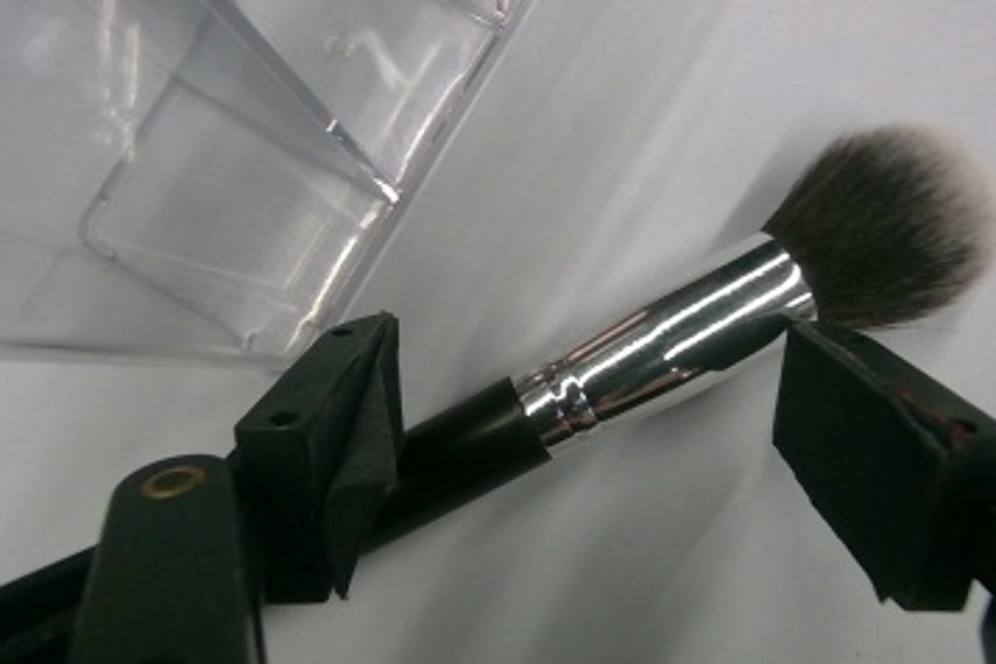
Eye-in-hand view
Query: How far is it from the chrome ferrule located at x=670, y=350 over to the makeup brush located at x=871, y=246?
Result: 0.036 m
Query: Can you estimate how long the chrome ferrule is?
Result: 0.051 m
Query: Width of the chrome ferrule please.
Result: 0.017 m
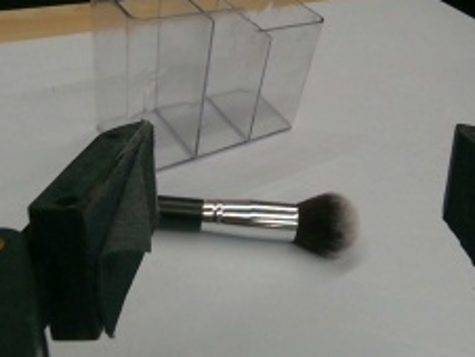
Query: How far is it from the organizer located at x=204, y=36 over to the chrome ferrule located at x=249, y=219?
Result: 0.097 m
